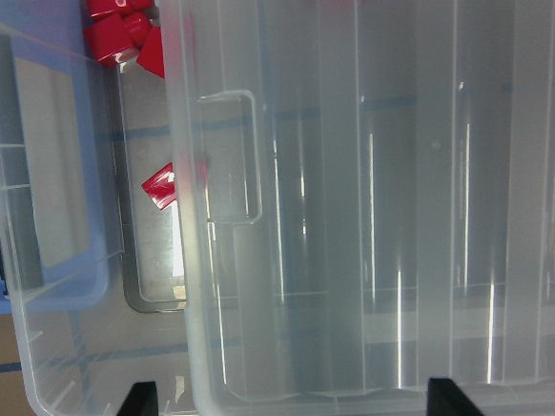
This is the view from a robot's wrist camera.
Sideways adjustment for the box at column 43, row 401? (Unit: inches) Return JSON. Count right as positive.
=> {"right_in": -6.3}
